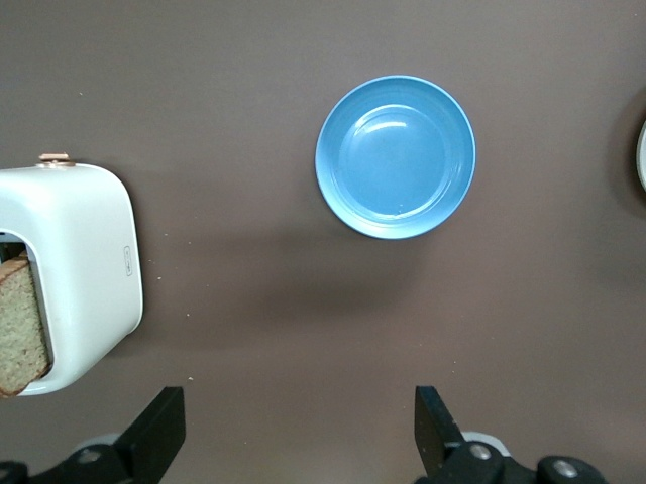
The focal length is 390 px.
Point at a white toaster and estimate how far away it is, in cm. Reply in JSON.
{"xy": [68, 209], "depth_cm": 37.6}
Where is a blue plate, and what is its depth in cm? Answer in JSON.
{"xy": [396, 148], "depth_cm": 49.6}
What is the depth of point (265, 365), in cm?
57.0
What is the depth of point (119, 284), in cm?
46.2
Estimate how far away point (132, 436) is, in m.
0.115
